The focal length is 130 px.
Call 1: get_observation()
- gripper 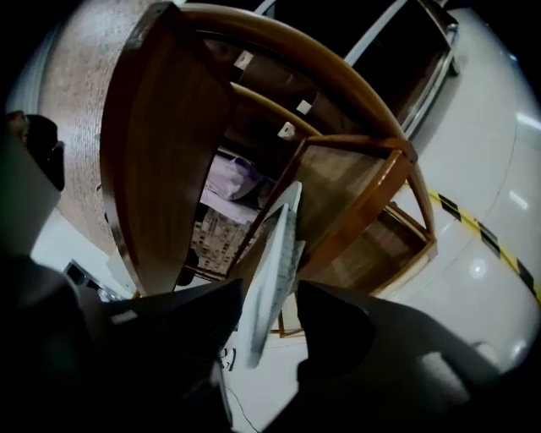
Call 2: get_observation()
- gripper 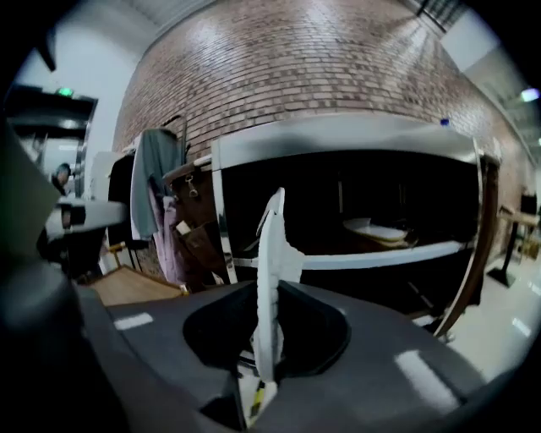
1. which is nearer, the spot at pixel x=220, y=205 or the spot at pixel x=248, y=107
the spot at pixel x=220, y=205
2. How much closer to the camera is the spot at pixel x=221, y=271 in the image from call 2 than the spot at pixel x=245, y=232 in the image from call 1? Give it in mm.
719 millimetres
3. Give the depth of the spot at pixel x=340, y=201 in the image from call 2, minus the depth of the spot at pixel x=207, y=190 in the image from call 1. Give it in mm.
79 millimetres
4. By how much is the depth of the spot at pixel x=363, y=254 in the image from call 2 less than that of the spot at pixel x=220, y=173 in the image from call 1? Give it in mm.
166 millimetres
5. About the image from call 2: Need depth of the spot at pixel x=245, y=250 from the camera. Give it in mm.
347 millimetres
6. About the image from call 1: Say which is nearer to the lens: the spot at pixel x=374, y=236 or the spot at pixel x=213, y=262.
the spot at pixel x=374, y=236
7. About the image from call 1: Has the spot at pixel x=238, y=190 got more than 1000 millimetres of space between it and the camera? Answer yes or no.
no
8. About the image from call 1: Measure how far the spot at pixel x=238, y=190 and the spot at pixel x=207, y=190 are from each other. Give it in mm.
166 millimetres
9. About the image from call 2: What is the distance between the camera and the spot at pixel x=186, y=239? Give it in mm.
312 millimetres
